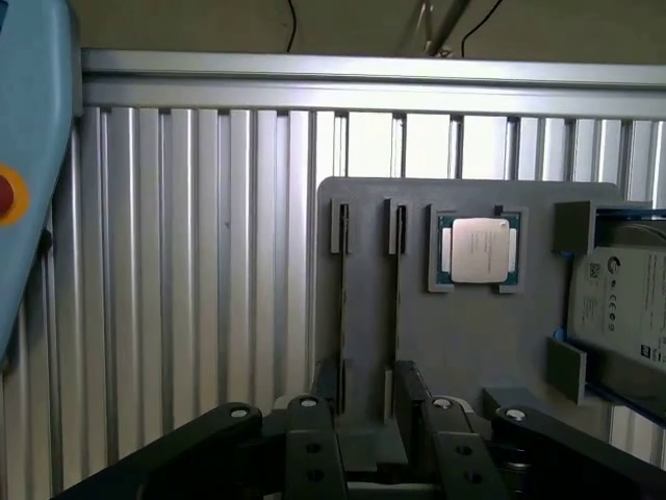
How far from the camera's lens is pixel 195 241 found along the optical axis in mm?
284

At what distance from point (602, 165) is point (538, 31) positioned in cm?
106.6

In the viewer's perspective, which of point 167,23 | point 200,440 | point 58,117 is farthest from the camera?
point 167,23

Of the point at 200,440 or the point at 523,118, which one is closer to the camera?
the point at 200,440

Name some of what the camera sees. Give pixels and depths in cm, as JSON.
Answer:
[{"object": "grey parts holder", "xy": [467, 344], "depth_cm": 28.3}, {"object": "silver processor chip", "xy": [479, 252], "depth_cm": 26.5}]

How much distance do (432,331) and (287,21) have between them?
1081mm

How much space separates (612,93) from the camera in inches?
11.11

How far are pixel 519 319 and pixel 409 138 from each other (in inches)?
5.77

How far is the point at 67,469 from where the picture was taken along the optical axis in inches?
11.43

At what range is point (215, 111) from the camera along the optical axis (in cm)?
27.8

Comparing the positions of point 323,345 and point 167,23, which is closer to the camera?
point 323,345

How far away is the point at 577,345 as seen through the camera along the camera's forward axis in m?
0.266

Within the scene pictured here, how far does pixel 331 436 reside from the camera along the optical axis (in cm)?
8.9

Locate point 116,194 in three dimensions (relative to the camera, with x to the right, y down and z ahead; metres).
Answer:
(-0.149, -0.042, 0.281)

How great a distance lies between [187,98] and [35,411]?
0.246 meters

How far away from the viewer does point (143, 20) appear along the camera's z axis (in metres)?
1.103

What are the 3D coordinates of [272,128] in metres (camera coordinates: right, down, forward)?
(-0.041, -0.086, 0.280)

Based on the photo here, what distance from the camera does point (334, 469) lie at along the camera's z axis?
77 millimetres
